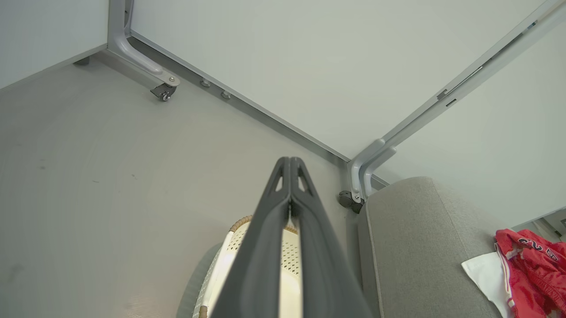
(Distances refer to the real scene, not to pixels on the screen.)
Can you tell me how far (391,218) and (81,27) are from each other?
97.3 cm

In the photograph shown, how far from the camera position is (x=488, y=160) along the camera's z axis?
86.8 centimetres

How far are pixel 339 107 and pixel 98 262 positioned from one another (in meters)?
0.81

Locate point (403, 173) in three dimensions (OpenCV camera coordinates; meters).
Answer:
(0.545, 0.021, 0.976)

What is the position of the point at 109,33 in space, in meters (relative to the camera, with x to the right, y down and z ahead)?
(-0.495, -0.386, 0.582)

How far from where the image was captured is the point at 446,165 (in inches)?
36.11

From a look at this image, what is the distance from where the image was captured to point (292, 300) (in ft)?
1.73

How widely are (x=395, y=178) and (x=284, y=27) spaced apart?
0.79 metres

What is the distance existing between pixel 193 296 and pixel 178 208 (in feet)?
0.68

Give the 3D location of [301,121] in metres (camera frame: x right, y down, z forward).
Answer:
(0.073, -0.191, 0.865)

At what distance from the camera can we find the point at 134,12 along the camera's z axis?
0.66 metres

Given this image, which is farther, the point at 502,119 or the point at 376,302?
the point at 502,119

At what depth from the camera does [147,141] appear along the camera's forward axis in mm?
599

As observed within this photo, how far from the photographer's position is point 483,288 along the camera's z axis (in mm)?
410

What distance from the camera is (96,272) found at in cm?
38.5

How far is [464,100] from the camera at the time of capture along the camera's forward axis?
72.2 cm

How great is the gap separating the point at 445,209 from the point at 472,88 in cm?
44.7

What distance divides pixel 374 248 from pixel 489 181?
2.455 feet

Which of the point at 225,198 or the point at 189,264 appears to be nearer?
the point at 189,264

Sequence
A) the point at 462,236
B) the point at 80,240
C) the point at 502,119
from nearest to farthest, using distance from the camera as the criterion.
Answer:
the point at 80,240, the point at 462,236, the point at 502,119

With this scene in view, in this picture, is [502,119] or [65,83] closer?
[65,83]

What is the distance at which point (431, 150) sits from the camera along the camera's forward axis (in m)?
0.88

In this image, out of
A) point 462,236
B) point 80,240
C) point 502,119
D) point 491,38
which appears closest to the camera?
point 80,240
